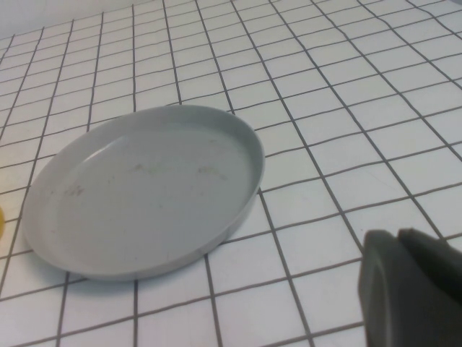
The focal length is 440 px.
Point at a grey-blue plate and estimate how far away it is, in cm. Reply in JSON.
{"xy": [145, 188], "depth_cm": 35.8}
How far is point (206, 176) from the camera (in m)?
0.354
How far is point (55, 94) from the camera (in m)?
0.515
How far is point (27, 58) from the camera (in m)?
0.610
